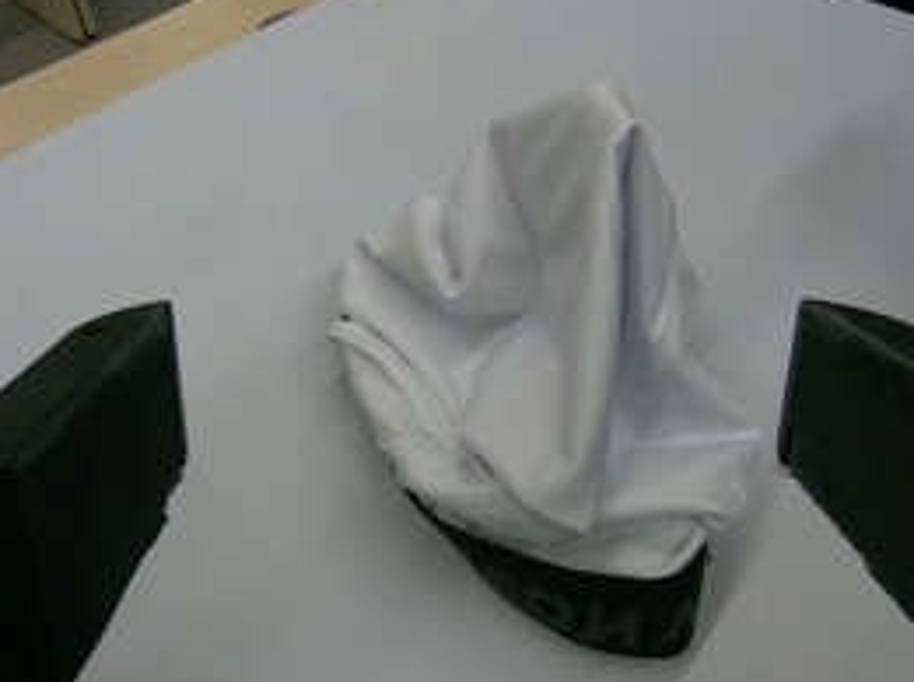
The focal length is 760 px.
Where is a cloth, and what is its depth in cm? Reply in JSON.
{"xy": [548, 375], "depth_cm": 22.6}
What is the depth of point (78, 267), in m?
0.352
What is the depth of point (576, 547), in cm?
21.8
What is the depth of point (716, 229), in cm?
36.5
